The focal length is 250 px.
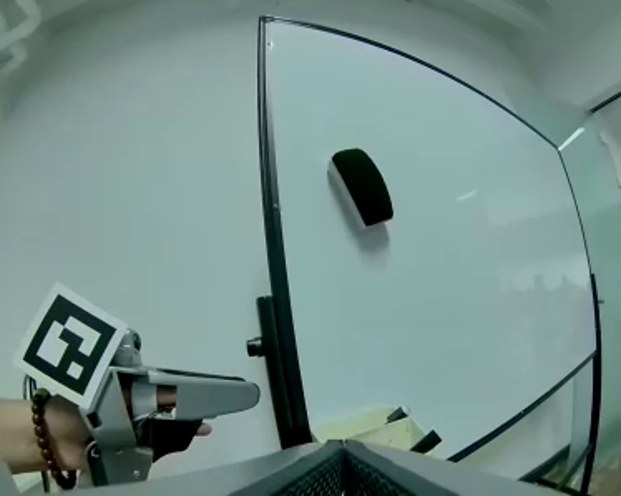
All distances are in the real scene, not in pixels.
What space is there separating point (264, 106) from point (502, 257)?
52.7cm

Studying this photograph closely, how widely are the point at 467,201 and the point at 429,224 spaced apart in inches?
5.33

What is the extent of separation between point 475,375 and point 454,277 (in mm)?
186

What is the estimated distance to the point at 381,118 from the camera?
1.462 feet

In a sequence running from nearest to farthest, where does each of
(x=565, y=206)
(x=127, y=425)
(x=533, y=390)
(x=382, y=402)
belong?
(x=127, y=425), (x=382, y=402), (x=533, y=390), (x=565, y=206)

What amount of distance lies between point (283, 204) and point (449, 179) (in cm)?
33.3

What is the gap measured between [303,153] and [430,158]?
253 mm

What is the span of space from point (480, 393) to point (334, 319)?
12.88 inches

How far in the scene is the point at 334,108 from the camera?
0.418 metres

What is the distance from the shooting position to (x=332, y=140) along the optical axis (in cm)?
39.5

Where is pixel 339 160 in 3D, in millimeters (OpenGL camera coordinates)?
(38, 123, -353)

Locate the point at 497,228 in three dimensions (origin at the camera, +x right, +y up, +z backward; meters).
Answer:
(0.399, 0.063, -0.470)

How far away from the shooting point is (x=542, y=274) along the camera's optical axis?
497 millimetres

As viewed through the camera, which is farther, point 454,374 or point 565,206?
point 565,206

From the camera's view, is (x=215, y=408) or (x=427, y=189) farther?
(x=427, y=189)

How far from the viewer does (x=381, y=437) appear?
0.742 ft

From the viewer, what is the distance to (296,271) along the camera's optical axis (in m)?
0.316

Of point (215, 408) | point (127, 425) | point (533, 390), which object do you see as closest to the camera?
point (127, 425)

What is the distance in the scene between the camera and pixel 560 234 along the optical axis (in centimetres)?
59.4

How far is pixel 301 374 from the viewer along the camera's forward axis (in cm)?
27.7

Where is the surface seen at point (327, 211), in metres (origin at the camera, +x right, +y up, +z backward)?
(0.024, 0.051, -0.354)

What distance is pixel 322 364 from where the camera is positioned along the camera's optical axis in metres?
0.288

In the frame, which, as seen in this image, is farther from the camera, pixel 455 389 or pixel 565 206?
pixel 565 206
